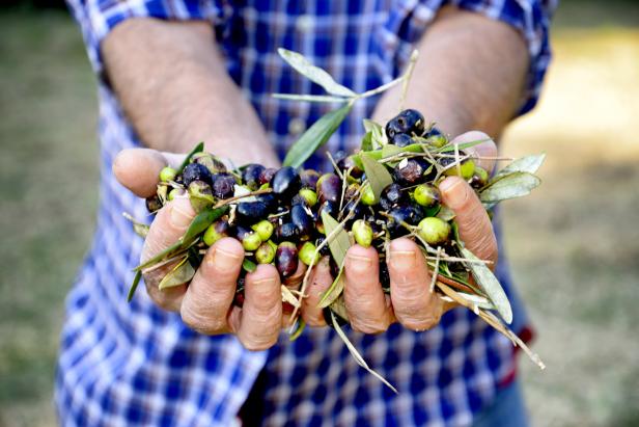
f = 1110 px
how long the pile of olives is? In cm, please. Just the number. 20.3
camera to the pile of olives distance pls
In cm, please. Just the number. 69.1
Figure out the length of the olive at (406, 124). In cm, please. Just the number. 2.3
